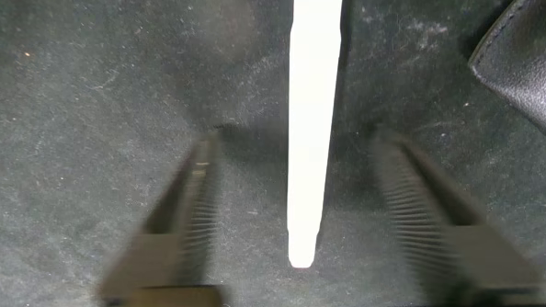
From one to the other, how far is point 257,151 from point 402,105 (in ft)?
0.20

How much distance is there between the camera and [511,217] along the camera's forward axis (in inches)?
5.93

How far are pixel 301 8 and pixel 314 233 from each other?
0.353 feet

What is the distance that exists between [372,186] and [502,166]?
2.26 inches

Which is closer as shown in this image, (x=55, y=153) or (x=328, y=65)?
(x=328, y=65)

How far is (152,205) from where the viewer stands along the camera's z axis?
0.15m

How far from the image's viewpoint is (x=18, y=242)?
6.84 inches

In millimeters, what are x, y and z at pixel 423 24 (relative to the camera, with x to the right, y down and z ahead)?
(50, -43, 98)

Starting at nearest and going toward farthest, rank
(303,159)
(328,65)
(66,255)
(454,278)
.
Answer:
(454,278)
(328,65)
(303,159)
(66,255)

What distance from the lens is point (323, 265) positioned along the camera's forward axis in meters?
0.18

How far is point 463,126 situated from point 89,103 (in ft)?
0.50

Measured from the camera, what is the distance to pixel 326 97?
0.11 metres

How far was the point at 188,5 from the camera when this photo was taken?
96mm

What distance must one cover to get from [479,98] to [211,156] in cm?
10.6

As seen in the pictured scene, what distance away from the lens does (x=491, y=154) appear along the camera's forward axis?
0.13m

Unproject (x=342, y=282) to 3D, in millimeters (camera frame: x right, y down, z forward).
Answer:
(45, 83, 192)

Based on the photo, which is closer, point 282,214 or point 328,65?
point 328,65

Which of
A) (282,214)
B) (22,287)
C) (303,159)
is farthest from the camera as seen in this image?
(22,287)

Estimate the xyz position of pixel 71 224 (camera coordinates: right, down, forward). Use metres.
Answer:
(-0.112, 0.039, 0.164)

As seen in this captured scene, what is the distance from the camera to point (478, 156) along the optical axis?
12.9cm

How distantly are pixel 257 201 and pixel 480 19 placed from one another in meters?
0.12

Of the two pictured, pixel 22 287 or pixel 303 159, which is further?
pixel 22 287

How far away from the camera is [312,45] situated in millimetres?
101
